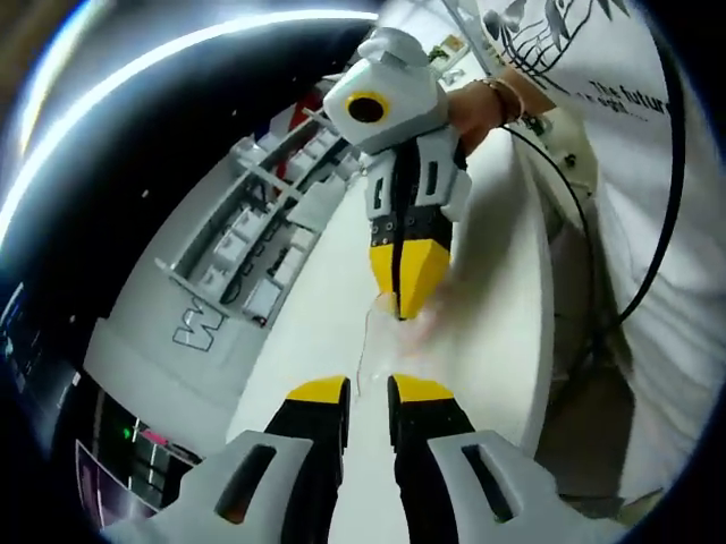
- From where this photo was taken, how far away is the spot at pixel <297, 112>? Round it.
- 13 feet
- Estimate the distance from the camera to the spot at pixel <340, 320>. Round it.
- 1 foot
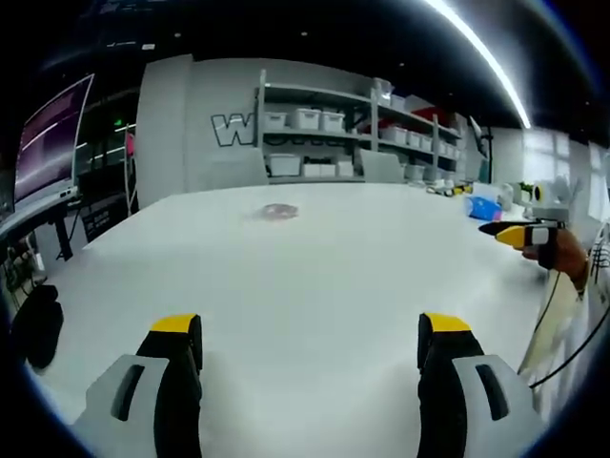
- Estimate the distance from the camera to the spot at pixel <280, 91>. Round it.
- 7 feet
